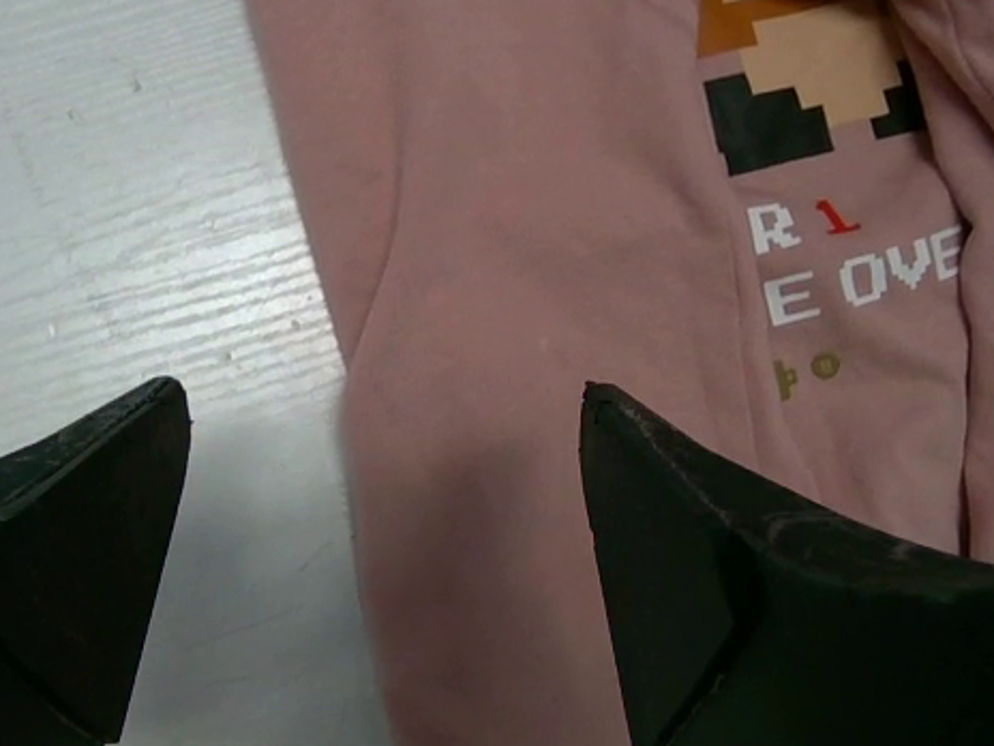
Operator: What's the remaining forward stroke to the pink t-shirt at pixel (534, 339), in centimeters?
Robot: 4.8
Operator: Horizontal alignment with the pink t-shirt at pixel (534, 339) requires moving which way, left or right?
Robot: right
